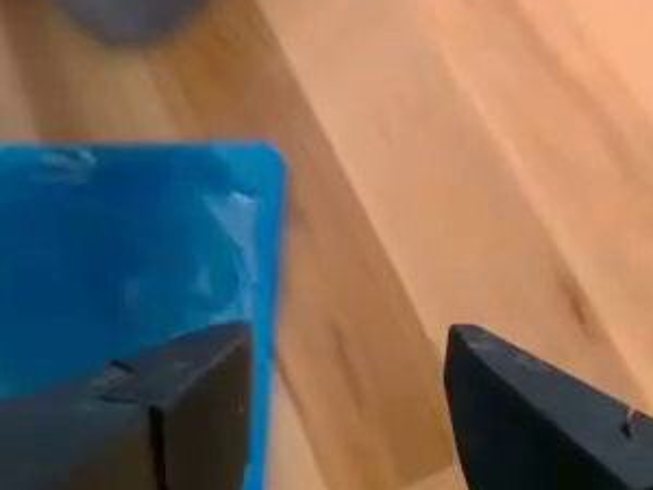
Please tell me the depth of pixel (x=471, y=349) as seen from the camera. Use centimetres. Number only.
9
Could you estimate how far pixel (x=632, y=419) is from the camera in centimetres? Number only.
7
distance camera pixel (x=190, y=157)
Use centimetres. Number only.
21
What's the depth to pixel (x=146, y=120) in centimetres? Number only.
22
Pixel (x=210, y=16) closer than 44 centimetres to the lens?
Yes.
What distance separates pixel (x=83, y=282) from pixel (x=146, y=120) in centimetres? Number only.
5
